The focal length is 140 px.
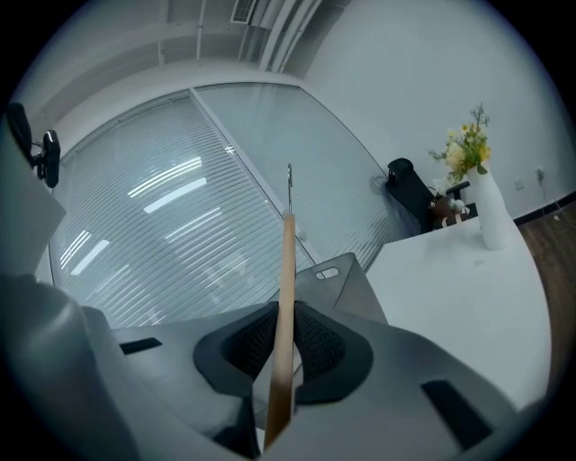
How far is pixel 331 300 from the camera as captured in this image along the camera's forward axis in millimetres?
417

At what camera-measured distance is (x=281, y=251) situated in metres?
0.51

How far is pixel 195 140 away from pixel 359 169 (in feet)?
3.36

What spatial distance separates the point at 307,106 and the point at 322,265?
1.31 m

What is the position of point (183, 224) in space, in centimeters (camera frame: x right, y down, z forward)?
(-37.2, -2.9, 41.1)

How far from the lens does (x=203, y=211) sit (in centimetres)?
44.8

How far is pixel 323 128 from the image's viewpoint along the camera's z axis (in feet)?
2.86

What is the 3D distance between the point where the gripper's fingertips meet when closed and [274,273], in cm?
38.5

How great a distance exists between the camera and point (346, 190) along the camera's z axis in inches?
28.53

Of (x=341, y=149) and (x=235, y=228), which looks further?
(x=341, y=149)

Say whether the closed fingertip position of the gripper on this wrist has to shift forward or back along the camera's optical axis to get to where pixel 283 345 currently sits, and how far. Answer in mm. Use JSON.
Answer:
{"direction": "back", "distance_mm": 24}

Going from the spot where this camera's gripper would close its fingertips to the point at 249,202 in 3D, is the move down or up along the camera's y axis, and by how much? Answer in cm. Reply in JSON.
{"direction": "up", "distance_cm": 17.4}

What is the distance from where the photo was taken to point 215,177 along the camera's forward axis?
1.622 feet

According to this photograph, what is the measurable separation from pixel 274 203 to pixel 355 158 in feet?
2.62

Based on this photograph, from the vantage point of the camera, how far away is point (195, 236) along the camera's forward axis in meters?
0.42

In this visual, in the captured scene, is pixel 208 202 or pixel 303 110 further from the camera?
pixel 303 110

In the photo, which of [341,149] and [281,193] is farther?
[341,149]

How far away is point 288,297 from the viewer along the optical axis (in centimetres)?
10.9

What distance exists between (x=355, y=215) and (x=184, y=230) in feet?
2.57

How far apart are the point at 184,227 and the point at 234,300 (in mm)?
306

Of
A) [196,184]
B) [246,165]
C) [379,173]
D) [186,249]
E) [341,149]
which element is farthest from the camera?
[379,173]

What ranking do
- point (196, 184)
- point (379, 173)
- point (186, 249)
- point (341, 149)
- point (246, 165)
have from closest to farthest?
point (186, 249)
point (196, 184)
point (246, 165)
point (341, 149)
point (379, 173)

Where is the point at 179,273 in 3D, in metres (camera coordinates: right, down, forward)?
(-0.358, 0.134, 0.368)

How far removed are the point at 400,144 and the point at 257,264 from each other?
1519 millimetres

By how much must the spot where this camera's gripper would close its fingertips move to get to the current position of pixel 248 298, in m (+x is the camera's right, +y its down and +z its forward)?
(-0.126, 0.171, 0.319)

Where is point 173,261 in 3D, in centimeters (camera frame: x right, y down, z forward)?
(-38.4, 9.7, 36.9)

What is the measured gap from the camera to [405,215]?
0.96 m
